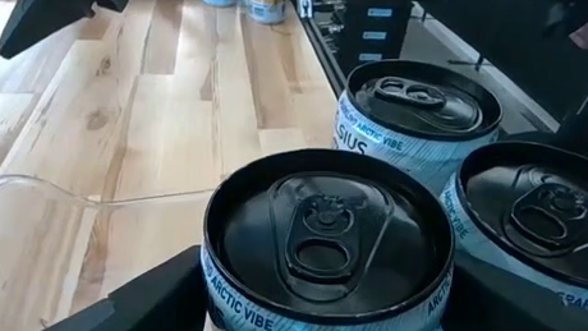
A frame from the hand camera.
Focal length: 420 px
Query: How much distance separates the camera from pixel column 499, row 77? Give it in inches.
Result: 107.9 inches
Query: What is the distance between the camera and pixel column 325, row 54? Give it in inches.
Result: 22.7 inches
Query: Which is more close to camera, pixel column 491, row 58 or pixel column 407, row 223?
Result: pixel column 407, row 223
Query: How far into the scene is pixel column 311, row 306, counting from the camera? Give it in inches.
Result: 3.0 inches
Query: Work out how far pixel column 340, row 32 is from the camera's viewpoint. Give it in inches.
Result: 32.4 inches
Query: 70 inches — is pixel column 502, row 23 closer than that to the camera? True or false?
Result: false
